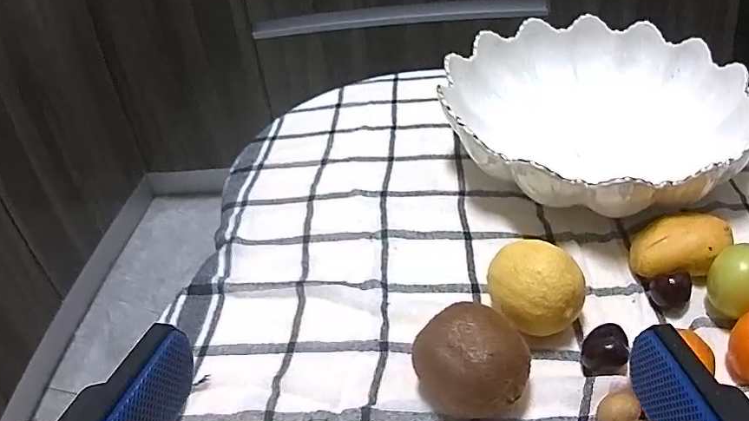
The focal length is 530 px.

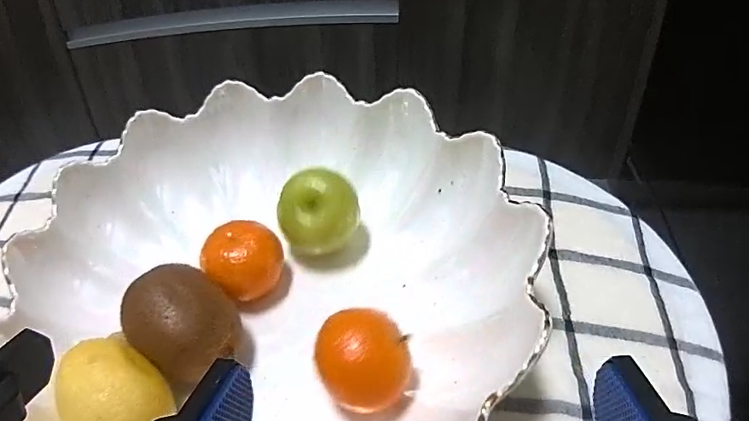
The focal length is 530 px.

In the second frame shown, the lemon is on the left.
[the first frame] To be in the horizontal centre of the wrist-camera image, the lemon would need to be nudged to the left.
